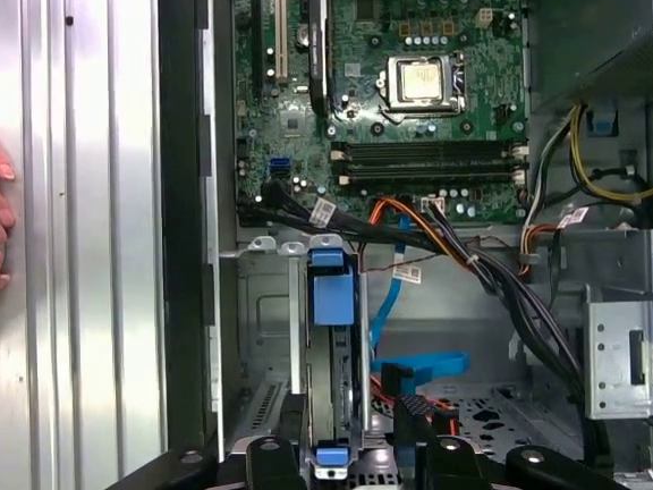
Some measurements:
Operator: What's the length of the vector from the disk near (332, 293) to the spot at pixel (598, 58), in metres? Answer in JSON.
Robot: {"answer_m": 0.230}
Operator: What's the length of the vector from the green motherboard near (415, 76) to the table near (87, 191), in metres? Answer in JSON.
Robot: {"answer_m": 0.307}
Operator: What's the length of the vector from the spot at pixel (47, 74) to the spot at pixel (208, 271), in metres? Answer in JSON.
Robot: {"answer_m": 0.313}
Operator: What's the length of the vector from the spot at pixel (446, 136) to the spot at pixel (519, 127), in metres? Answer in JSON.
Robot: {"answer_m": 0.062}
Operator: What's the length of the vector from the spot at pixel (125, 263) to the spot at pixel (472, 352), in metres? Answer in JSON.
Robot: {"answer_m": 0.320}
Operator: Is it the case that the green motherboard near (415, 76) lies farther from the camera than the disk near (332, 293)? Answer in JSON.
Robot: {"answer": true}
